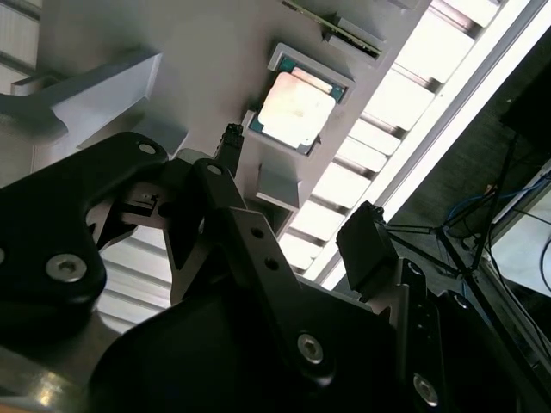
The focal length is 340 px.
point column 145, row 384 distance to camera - 52 mm
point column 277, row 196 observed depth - 245 mm
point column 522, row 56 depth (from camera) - 229 mm
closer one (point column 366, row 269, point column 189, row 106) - point column 366, row 269
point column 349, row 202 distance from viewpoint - 295 mm
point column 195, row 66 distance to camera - 232 mm
